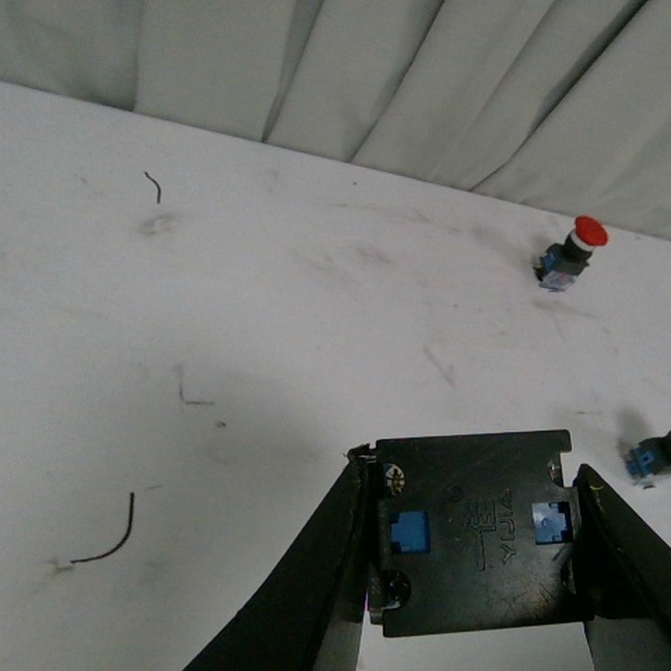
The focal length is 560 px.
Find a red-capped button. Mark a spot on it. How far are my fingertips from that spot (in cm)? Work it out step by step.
Where the fingertips would meet: pixel (463, 460), depth ≈ 10.2 cm
Red-capped button: pixel (592, 234), depth ≈ 52.8 cm
Forward = object depth − fingertip depth = 52.8 − 10.2 = 42.6 cm
Right of the fingertips ≈ 15.9 cm
Down from the fingertips ≈ -12.4 cm
Distance = √(forward² + right² + down²) = √(42.6² + 15.9² + (-12.4)²) = 47.1 cm
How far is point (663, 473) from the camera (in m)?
0.452
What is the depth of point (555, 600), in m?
0.083
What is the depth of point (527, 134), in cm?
53.7
